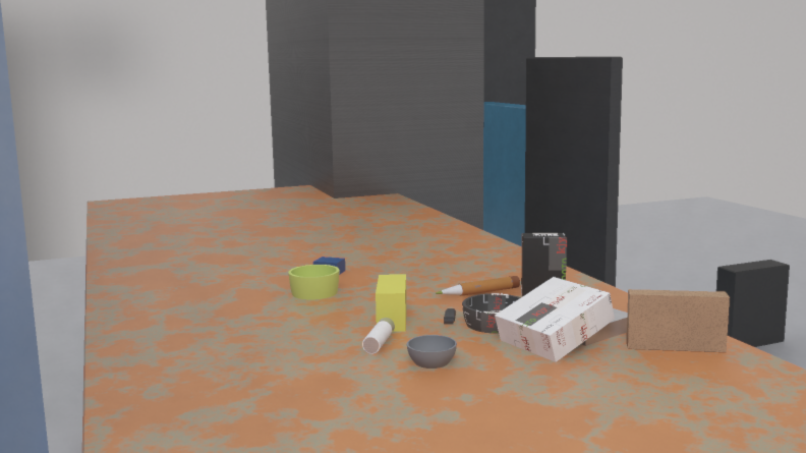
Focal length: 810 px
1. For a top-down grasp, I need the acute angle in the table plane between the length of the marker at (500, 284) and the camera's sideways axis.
23 deg
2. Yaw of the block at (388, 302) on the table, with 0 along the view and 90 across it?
1 deg
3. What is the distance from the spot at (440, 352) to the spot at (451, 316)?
16.7 centimetres
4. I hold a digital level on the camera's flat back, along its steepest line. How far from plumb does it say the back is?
12 deg
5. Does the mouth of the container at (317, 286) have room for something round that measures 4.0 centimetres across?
Yes
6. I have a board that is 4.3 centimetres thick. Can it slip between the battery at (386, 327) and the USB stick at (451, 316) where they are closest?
Yes
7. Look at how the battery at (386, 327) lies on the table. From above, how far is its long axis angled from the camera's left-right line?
76 deg
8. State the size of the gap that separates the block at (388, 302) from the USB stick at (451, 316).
4.8 centimetres
